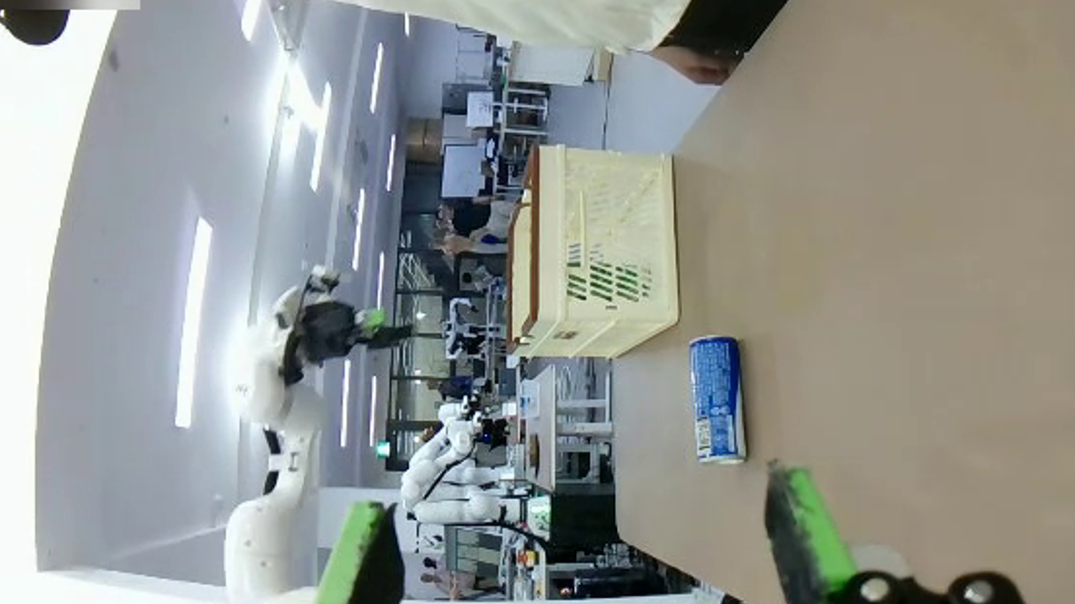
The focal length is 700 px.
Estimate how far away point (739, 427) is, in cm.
71.5
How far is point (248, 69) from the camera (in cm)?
331.3
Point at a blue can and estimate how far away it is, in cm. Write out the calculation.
Pixel: (713, 353)
Edge pixels: (713, 337), (720, 461)
Apparent size = sqrt((720 - 713)^2 + (461 - 337)^2) = 124 px
True size: about 13.3 cm
Depth = focal length * true size / apparent size = 700 * 13.3 / 124 = 75.1 cm
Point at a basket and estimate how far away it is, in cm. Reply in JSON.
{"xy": [593, 240], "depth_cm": 95.0}
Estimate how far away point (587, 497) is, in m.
2.654
